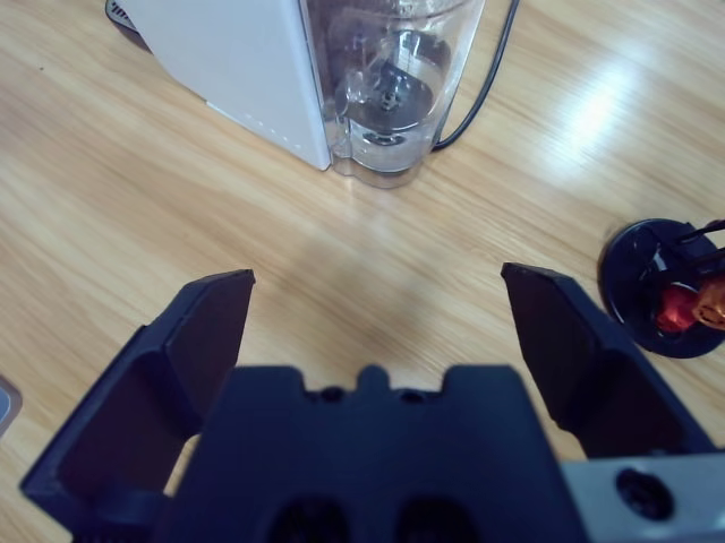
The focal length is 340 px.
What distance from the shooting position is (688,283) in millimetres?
222

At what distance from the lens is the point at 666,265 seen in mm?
257

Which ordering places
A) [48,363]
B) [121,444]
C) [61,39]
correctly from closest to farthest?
[121,444] → [48,363] → [61,39]

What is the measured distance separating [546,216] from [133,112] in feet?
1.212

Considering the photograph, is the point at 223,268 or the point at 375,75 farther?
the point at 223,268

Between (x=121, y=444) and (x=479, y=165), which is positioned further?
(x=479, y=165)

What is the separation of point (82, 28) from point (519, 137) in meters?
0.435

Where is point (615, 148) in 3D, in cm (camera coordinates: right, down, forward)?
(21.4, -12.2, 29.3)

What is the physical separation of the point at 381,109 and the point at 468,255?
0.130 m

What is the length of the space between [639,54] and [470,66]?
170 millimetres

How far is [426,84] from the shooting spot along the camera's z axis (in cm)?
18.0

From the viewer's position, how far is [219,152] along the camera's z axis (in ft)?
0.941

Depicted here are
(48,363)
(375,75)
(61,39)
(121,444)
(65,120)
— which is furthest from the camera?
(61,39)

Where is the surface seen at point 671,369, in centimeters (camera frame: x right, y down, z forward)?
(22.8, 6.2, 25.2)

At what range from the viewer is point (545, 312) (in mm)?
95

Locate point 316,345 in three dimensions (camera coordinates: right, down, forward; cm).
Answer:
(-4.2, 4.3, 25.2)

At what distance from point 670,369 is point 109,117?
509 millimetres

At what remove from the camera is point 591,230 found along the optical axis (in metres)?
0.276

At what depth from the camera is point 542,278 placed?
0.096 m

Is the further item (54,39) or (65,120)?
(54,39)

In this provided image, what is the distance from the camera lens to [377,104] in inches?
7.50

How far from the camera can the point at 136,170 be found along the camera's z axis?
28.2cm

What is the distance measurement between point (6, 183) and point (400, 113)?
34.4cm
